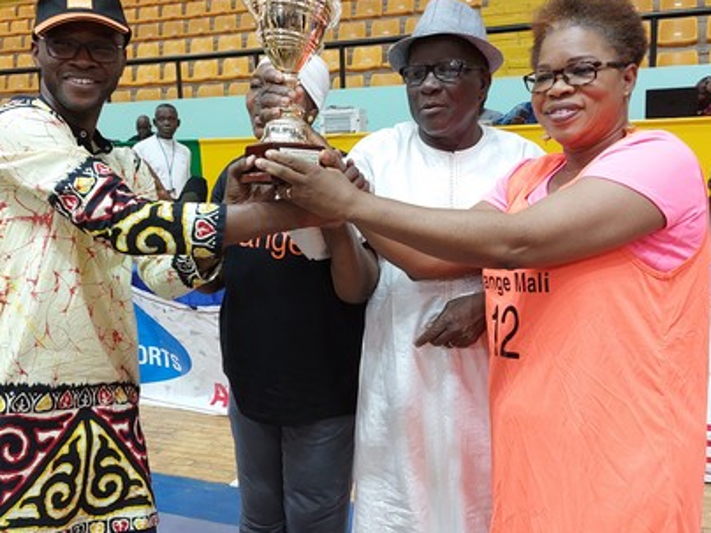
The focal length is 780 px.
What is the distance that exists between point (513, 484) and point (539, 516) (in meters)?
0.08

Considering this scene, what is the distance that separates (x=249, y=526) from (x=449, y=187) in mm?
1109

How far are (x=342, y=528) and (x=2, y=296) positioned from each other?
1130mm

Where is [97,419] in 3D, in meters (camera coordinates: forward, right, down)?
(1.58, -0.53, 0.32)

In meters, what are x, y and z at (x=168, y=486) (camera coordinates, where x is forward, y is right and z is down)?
(3.57, -0.87, 1.02)

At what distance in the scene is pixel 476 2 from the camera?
29.7ft

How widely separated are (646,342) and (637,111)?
17.6 feet

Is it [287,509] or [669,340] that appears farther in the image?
[287,509]

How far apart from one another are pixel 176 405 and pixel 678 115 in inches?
149

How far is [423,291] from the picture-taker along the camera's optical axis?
1844 millimetres

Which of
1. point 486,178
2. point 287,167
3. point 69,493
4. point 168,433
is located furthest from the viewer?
point 168,433

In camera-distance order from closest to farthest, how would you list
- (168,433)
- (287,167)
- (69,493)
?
(287,167) < (69,493) < (168,433)

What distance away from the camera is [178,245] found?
4.50 ft

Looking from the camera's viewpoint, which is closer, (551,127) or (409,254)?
(551,127)

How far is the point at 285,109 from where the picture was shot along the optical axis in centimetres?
148

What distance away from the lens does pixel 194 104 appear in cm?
808

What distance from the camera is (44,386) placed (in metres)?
1.51

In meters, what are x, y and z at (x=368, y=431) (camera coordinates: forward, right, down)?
(1.92, 0.03, 0.41)

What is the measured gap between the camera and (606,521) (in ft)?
4.45

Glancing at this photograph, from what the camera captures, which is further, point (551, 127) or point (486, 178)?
point (486, 178)

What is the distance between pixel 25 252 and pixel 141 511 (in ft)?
1.98

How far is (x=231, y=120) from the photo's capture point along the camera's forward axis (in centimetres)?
797

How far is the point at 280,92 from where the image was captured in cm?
163
